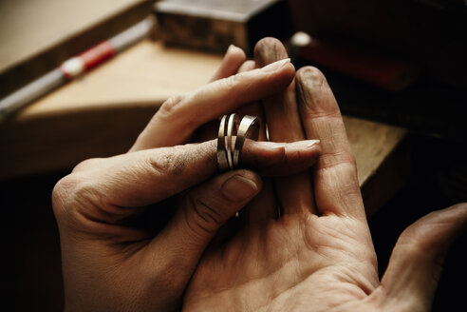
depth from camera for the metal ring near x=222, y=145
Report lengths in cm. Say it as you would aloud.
Twenty-three centimetres.
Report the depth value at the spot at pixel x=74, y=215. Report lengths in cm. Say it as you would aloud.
Twenty-four centimetres.
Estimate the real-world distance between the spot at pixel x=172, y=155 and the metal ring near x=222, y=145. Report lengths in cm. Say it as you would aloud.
Two centimetres.
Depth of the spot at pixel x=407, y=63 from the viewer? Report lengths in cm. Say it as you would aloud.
Thirty centimetres.
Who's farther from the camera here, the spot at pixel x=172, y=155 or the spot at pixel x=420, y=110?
The spot at pixel x=420, y=110.
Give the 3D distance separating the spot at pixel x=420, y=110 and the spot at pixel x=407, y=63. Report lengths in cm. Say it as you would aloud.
Three centimetres.
